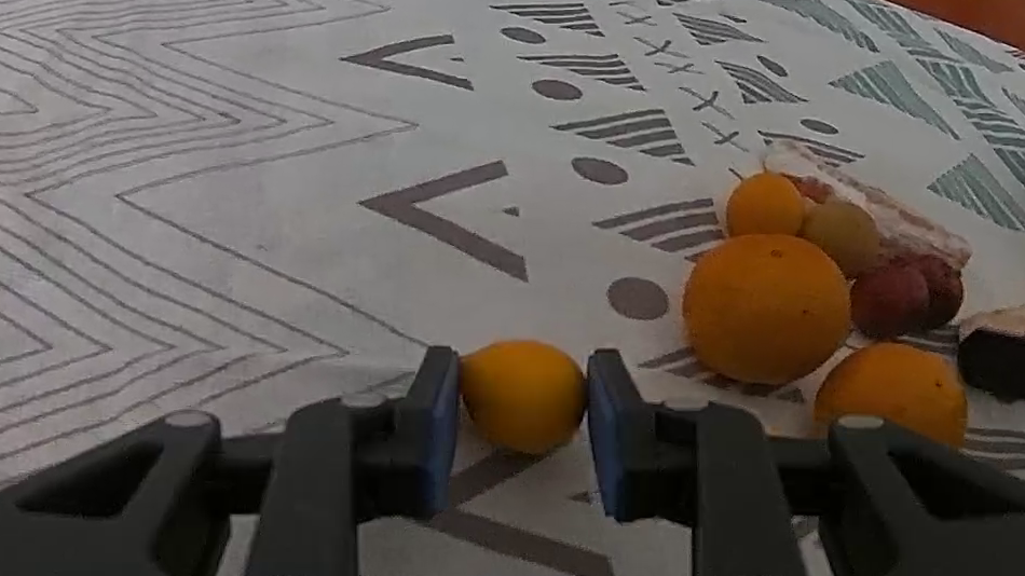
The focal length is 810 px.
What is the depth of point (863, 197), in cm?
26.1
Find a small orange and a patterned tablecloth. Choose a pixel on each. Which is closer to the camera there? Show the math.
Small orange: pixel (523, 394), depth ≈ 13.9 cm
Patterned tablecloth: pixel (127, 106), depth ≈ 21.5 cm
Compare the depths: 13.9 < 21.5
Answer: small orange
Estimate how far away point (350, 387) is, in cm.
16.5
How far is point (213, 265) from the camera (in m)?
0.178
